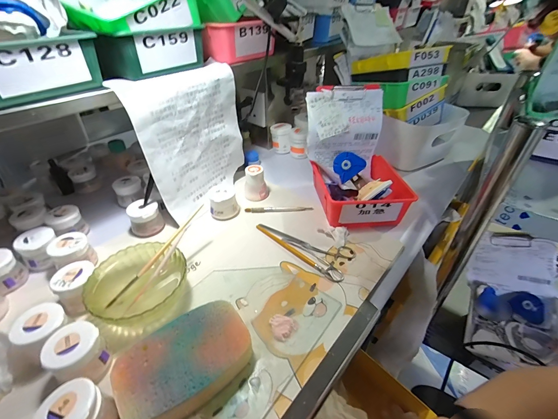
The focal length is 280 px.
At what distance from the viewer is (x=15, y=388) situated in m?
0.30

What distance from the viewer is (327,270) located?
42.2cm

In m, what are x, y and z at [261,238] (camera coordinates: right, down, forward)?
(-0.030, 0.051, 0.486)

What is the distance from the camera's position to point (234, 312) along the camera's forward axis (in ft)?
1.09

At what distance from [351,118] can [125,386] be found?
53.4 cm

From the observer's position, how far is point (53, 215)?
0.47 m

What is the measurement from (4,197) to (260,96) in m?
0.56

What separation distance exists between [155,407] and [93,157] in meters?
0.67

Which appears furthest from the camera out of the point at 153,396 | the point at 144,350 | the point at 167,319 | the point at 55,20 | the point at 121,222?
the point at 121,222

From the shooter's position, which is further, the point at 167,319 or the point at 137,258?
the point at 137,258

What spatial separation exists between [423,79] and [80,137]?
910mm

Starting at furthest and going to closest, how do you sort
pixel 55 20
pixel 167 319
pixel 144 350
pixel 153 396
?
1. pixel 55 20
2. pixel 167 319
3. pixel 144 350
4. pixel 153 396

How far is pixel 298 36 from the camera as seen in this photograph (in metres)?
0.57

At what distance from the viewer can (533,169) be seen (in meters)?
0.50

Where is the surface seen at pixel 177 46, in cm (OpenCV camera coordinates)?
(-16.1, -25.8, 43.7)

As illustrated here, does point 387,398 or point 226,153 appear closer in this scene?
point 387,398

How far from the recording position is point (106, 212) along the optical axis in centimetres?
58.9

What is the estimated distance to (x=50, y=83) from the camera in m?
0.34

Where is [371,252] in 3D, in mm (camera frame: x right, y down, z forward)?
(154, 71, 459)

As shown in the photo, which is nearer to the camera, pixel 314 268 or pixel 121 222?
pixel 314 268

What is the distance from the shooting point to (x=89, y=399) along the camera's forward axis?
246 mm

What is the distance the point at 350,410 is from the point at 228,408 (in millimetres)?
262

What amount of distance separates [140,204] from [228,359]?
321 mm
